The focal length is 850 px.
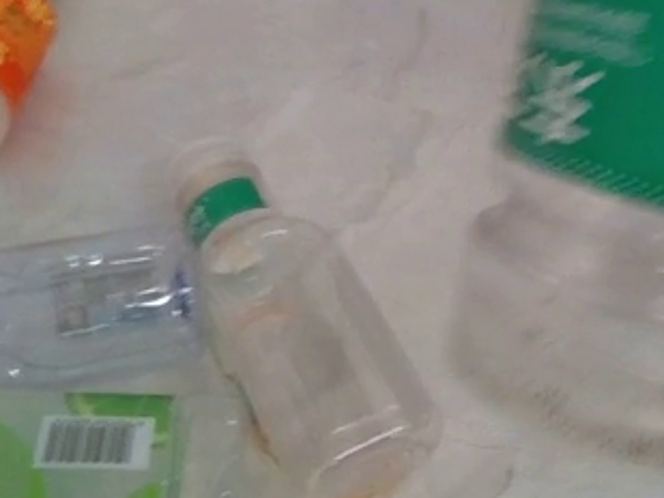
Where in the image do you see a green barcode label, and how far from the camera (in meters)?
(69,481), 0.263 meters

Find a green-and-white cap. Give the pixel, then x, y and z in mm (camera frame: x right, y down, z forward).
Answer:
[224, 200], at (-43, -20, 348)

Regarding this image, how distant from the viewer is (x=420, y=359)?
1.201 ft

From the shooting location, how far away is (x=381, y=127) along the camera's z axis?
0.45 metres

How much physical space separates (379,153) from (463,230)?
63 mm

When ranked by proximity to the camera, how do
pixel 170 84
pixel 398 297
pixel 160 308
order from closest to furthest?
pixel 160 308
pixel 398 297
pixel 170 84

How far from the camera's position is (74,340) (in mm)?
313

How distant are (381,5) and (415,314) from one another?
0.756 feet

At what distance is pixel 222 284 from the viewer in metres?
0.33

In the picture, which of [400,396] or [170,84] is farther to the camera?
[170,84]

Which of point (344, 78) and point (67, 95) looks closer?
point (67, 95)

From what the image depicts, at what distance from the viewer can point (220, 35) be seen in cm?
48.6

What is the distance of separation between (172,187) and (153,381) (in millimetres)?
83

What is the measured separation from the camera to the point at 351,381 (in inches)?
11.74

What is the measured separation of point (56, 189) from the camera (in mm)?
404

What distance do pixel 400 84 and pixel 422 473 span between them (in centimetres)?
22.8

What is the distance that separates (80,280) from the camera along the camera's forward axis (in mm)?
315

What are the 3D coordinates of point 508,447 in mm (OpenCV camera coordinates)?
(72, 80, 345)

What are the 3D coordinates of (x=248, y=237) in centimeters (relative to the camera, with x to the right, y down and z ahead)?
(-3.2, -0.5, 33.4)
